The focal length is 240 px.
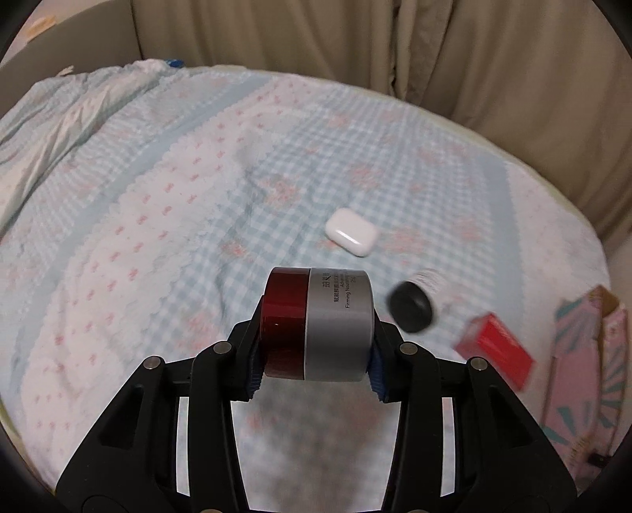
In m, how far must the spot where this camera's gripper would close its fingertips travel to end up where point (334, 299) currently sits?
0.044

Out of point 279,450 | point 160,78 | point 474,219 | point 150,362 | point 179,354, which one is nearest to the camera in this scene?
point 150,362

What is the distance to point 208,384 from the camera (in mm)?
57

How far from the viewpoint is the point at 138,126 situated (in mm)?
378

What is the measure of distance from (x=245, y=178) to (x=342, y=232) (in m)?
0.149

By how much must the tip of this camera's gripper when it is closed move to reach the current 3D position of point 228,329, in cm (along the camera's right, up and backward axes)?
(-8.0, -4.5, -7.4)

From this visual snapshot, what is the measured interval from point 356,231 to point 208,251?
16.4 centimetres

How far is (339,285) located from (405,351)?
0.036 m

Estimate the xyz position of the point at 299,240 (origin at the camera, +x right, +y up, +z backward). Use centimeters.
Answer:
(-1.8, 0.3, -26.6)

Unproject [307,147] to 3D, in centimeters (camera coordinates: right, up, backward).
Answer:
(-1.3, 14.8, -35.5)

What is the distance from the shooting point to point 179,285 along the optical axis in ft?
0.721

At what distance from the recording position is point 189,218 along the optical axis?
26.4 centimetres

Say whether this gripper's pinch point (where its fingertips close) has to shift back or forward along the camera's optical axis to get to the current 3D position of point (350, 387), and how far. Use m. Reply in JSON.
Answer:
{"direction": "forward", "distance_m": 0.058}

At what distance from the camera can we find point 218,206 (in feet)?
0.907

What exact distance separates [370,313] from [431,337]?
0.587 ft

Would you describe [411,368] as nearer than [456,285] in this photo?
Yes

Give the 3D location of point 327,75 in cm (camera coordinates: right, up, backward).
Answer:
(3.3, 48.1, -57.8)

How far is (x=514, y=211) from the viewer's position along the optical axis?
335 mm

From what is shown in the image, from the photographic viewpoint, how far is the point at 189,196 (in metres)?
0.282

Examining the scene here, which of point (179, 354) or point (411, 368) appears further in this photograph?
point (179, 354)

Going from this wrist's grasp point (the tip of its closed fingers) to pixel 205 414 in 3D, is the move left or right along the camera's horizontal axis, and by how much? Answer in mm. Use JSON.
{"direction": "left", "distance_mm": 28}

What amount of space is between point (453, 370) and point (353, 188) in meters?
0.277

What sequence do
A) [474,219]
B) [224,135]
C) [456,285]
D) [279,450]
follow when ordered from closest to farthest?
[279,450], [456,285], [474,219], [224,135]

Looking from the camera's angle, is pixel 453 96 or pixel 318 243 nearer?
pixel 318 243

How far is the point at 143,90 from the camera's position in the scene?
0.487 meters

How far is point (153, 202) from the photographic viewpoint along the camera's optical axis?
0.272 m

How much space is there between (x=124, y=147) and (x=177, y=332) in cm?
39.0
